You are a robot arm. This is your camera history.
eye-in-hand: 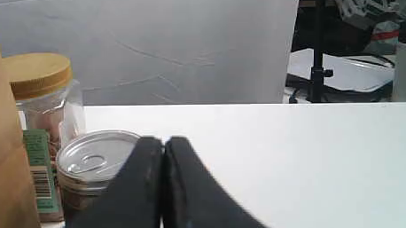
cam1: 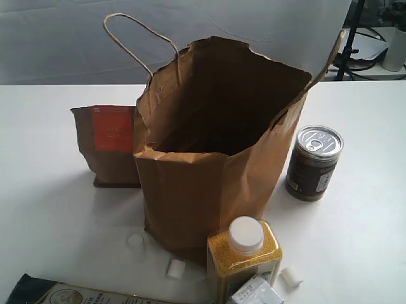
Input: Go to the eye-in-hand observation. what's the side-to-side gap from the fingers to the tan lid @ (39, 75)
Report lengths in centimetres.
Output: Just about 11.5 centimetres left.
